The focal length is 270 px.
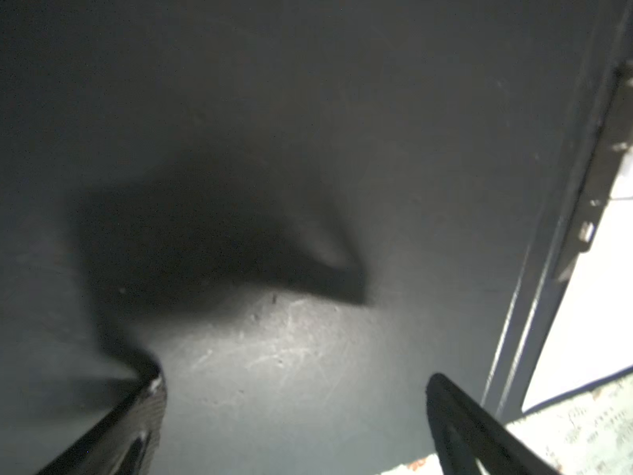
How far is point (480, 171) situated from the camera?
0.115 metres

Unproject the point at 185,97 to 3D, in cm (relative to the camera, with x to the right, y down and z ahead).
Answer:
(-3.6, -3.6, 7.0)

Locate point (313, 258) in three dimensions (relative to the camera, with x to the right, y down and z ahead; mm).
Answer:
(-2, 7, 99)

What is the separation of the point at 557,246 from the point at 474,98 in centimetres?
9.9

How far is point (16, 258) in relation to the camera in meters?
0.066

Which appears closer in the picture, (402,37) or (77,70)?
(77,70)

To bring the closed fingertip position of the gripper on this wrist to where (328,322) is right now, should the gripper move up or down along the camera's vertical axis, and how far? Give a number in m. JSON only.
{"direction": "up", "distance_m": 0.018}

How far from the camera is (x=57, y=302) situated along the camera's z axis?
0.072m

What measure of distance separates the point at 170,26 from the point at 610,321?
0.294 m

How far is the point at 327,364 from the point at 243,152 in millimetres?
90

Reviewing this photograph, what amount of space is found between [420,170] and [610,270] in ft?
0.541

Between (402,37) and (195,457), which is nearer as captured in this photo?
(402,37)

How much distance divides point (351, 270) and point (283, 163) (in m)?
0.048

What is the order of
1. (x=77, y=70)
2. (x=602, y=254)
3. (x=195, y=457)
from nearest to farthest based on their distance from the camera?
(x=77, y=70), (x=195, y=457), (x=602, y=254)

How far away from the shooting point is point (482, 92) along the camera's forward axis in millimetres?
104

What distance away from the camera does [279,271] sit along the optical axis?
96 millimetres

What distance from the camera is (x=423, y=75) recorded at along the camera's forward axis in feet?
0.306

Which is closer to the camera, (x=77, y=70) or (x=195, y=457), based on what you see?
(x=77, y=70)

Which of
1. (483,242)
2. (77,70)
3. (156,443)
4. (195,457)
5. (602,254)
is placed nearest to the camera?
(77,70)

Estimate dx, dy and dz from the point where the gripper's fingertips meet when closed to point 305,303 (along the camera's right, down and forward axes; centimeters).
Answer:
(0.4, -2.7, 1.1)

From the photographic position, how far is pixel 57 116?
6.1cm

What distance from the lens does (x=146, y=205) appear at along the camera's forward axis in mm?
74

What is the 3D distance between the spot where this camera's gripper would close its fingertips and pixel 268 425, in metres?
0.038

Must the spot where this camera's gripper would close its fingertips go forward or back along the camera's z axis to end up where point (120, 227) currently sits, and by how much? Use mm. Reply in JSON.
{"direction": "back", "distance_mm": 21}

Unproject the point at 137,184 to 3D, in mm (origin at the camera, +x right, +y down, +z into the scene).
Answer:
(-51, -14, 71)

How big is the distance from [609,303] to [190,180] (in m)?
0.263

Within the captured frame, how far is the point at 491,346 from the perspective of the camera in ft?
0.522
